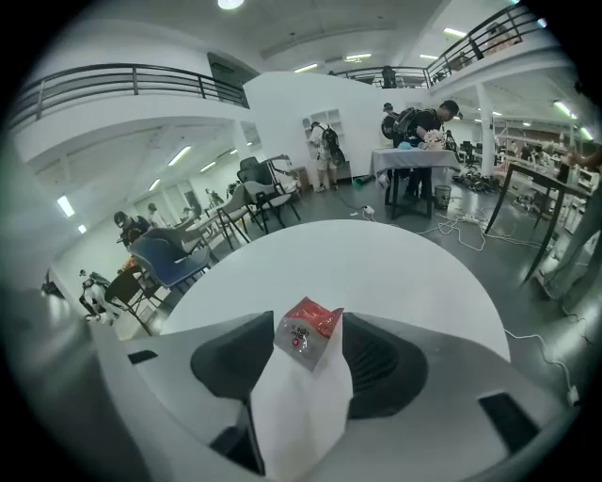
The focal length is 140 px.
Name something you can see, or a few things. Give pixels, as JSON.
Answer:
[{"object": "wrapper", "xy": [308, 334]}]

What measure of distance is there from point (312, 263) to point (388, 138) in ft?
13.847

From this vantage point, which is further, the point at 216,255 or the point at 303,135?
the point at 303,135

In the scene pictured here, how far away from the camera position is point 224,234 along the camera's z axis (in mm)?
2764

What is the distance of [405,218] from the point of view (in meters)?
1.463

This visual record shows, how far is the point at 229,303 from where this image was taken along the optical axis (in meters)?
0.223

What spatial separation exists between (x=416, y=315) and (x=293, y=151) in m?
4.355

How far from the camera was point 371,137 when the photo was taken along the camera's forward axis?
2923 millimetres

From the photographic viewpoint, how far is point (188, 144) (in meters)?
2.890

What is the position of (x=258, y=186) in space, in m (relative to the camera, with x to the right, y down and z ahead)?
(-0.614, -0.777, 1.826)

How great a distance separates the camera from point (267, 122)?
3.261 metres

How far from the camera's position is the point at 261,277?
0.863 ft

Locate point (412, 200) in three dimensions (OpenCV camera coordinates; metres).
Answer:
(1.620, -0.640, 1.742)

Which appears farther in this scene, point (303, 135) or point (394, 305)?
point (303, 135)

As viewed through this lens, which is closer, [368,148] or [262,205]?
[262,205]

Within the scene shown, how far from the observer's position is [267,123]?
129.14 inches

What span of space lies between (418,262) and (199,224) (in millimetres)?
2752

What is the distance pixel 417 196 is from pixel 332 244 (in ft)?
7.370
